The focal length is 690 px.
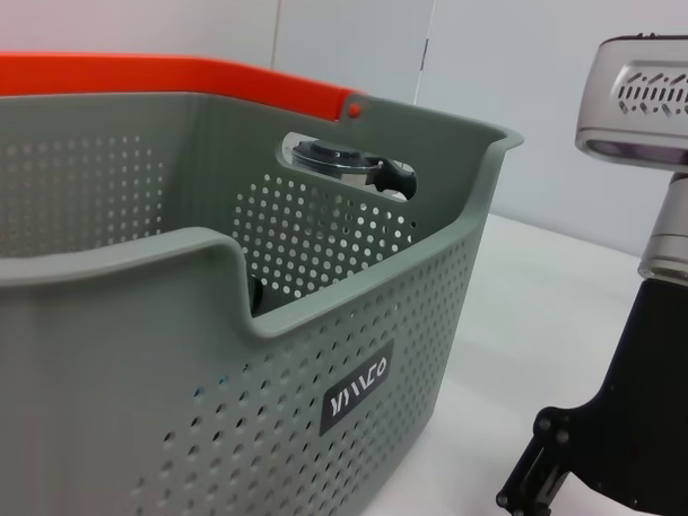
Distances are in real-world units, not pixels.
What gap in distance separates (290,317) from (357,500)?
6.23 inches

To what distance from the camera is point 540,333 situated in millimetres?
612

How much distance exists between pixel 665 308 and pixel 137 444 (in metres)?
0.204

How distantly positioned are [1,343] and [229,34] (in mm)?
491

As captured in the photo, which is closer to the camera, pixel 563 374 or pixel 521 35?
pixel 563 374

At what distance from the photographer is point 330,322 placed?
0.811ft

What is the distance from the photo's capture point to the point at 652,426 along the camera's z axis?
27.7 centimetres

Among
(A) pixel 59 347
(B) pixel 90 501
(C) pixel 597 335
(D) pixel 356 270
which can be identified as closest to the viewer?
(A) pixel 59 347

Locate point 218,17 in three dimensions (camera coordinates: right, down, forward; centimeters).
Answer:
(-10.3, -19.8, 56.9)

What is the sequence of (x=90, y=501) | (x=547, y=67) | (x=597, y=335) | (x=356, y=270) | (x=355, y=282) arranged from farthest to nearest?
(x=547, y=67) → (x=597, y=335) → (x=356, y=270) → (x=355, y=282) → (x=90, y=501)

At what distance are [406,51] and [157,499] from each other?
79.9 cm

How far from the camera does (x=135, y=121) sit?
46.0 cm

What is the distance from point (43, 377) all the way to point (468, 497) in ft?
0.967

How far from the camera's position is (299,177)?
1.630 ft

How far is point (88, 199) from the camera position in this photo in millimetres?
449

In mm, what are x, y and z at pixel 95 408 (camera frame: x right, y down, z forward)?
(-60, 36, 166)

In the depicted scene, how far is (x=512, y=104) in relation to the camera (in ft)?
3.017

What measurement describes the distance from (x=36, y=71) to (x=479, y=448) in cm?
34.6

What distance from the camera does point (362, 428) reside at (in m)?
0.307

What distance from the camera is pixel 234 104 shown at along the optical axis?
499 mm

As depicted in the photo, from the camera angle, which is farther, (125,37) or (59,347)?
(125,37)

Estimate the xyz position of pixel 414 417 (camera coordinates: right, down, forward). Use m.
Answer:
(0.039, 0.089, 0.385)

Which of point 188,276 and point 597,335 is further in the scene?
point 597,335
